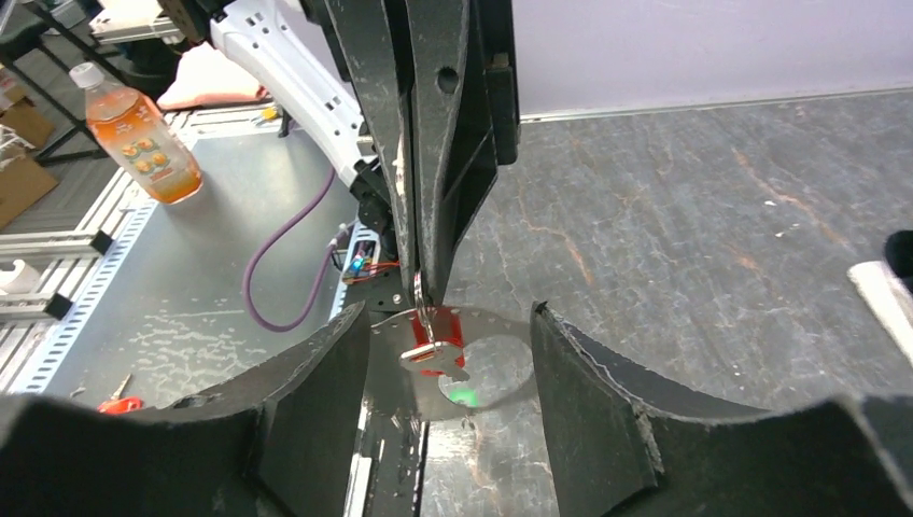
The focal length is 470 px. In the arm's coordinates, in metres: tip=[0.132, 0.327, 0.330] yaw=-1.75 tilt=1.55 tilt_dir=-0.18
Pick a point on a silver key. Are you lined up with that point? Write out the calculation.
Silver key: pixel (435, 355)
Where the gripper would land if lowered straight down: (503, 503)
Error right in the picture ≈ -0.012 m
Error up in the picture ≈ 0.005 m
Picture right, in the arm's axes = (cos(yaw), sin(yaw)) = (cos(-1.75), sin(-1.75)) = (-0.178, -0.984)
Picture up, in the arm's axes = (-sin(yaw), cos(yaw)) = (0.984, -0.178)
Move = error right × picture right + error up × picture up = -0.012 × (-0.178, -0.984) + 0.005 × (0.984, -0.178) = (0.007, 0.011) m
New position = tip + move = (0.132, 0.327) + (0.007, 0.011) = (0.139, 0.338) m
Distance to move = √(0.007² + 0.011²) = 0.013 m
Lined up (within 0.02 m)? 0.013 < 0.02, so yes
